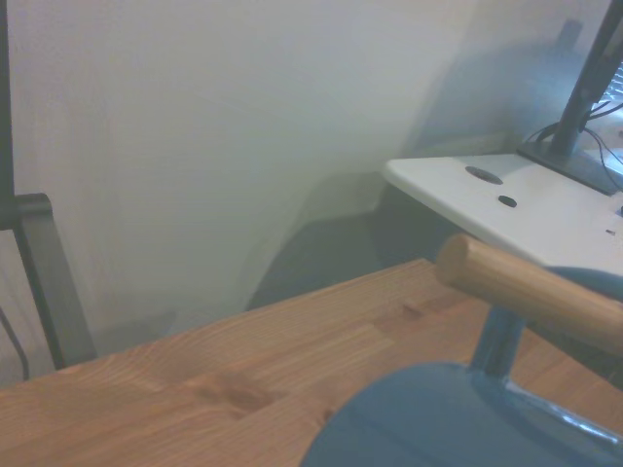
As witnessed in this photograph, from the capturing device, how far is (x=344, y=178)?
3.343ft

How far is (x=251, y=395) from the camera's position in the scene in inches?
15.76

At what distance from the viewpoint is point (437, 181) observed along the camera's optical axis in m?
0.940

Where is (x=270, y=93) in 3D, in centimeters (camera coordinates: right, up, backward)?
(-5.1, 18.6, -78.0)

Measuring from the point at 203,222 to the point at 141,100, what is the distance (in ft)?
0.733

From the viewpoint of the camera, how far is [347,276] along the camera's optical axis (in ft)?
4.001

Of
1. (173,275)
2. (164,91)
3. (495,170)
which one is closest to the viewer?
(164,91)

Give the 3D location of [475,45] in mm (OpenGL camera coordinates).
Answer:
(296, 343, -1078)

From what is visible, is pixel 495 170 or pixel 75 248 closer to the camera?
pixel 75 248

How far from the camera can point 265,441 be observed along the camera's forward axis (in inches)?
14.53

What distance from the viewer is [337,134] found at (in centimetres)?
93.4

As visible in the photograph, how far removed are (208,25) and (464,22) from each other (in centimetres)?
53.3

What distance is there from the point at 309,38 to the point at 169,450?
1.905ft

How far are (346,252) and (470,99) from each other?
0.387 meters

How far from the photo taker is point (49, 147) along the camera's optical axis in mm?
603

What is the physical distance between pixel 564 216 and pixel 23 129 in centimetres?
81.8

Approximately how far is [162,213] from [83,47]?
0.245 m

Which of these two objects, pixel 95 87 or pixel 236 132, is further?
pixel 236 132

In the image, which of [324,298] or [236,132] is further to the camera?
[236,132]

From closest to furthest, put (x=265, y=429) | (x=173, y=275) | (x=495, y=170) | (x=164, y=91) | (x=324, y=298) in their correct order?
(x=265, y=429) → (x=324, y=298) → (x=164, y=91) → (x=173, y=275) → (x=495, y=170)

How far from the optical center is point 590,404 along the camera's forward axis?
0.532 metres

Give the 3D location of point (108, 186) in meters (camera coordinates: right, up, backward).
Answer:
(-0.227, 0.057, -0.681)

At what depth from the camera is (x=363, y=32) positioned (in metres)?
0.844
